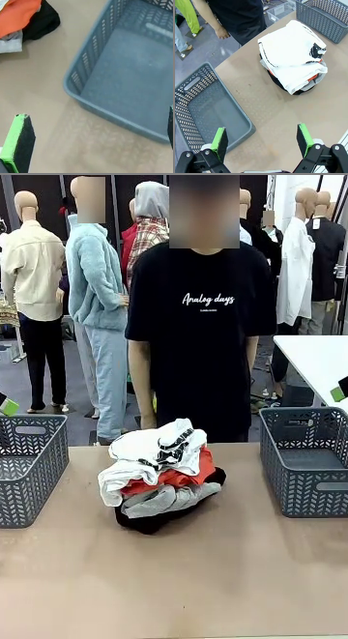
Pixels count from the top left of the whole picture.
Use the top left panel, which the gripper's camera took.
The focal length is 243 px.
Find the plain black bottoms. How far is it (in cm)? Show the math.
Position in the image: (41, 17)
Endpoints: (33, 40), (53, 7)
Size in pixels = √((53 − 33)² + (40 − 7)²) = 39 px
Real size ≈ 8.2 cm
Distance = focal length × real size ÷ size in pixels = 243 × 8.2 ÷ 39 = 51.1 cm
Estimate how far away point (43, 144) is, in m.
0.422
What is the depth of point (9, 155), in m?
0.094
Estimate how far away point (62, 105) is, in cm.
45.5
